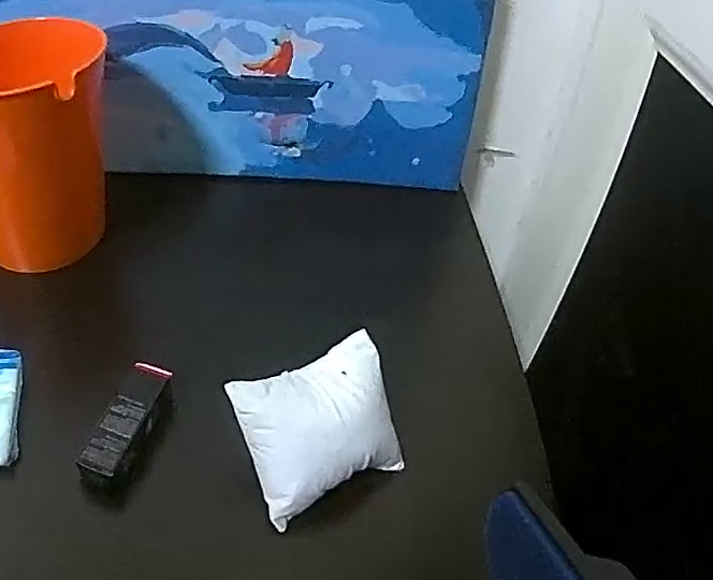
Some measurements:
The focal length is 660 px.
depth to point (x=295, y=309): 426 millimeters.
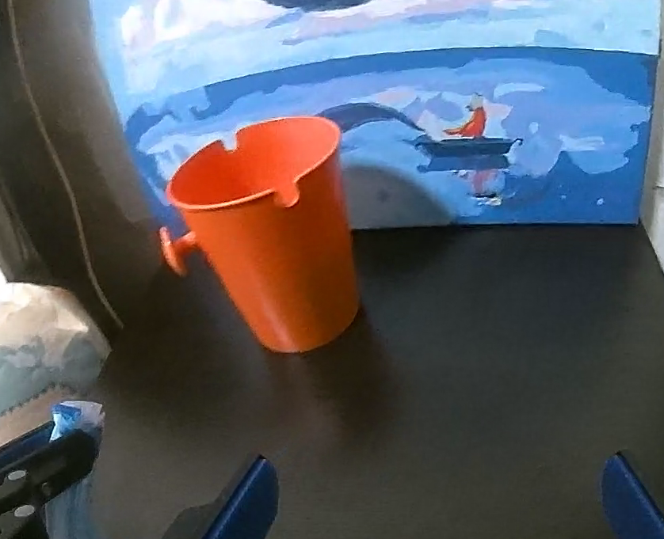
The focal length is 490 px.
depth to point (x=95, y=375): 447 millimeters.
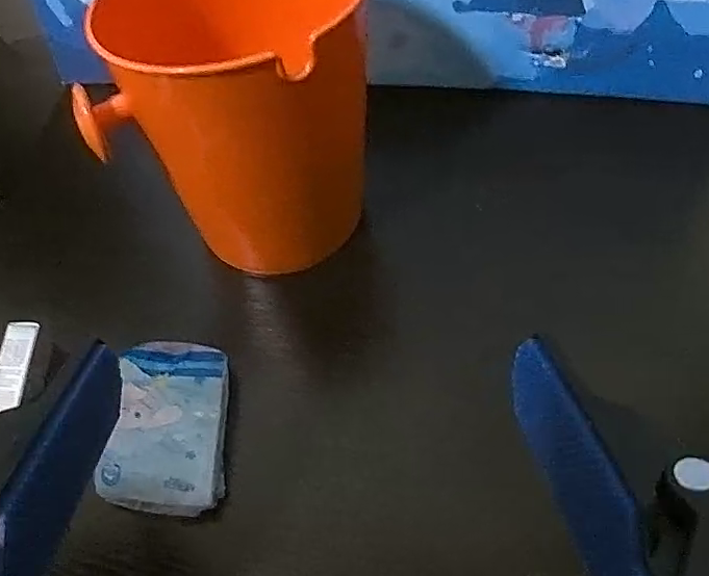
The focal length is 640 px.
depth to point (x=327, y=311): 320 millimeters.
